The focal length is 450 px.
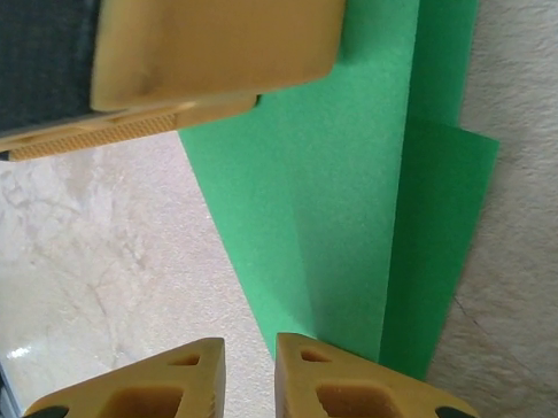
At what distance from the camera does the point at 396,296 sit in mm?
89

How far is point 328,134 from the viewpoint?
0.092 metres

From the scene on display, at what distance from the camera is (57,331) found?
0.736ft

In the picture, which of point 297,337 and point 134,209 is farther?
point 134,209

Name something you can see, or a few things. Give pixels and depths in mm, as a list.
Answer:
- paper [343,207]: 94 mm

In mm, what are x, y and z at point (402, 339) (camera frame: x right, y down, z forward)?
(24, 25, 90)

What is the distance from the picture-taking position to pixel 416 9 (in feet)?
0.251

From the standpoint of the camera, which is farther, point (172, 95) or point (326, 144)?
point (326, 144)

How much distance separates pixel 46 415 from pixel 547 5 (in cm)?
9.4

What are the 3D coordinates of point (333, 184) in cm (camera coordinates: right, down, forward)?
(1.1, -0.5, 9.4)

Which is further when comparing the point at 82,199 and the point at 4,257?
the point at 4,257

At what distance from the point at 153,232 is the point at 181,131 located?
0.142ft

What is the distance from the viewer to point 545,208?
0.073m

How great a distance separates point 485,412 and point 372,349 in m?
0.022

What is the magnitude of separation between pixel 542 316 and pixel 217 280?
3.23 inches

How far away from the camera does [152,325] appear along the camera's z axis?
0.159 m

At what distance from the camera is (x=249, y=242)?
0.384 feet

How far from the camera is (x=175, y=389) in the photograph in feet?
0.234
